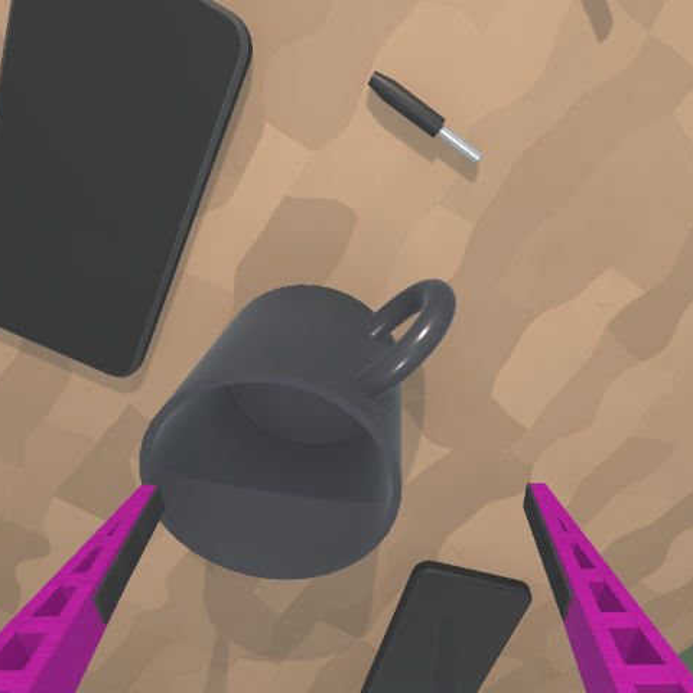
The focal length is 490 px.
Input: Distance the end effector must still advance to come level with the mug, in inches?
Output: 3.2 inches.
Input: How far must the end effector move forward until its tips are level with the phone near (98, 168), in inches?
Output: 3.4 inches.
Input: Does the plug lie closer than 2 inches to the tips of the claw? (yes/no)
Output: No.
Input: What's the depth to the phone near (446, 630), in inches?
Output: 11.0 inches.
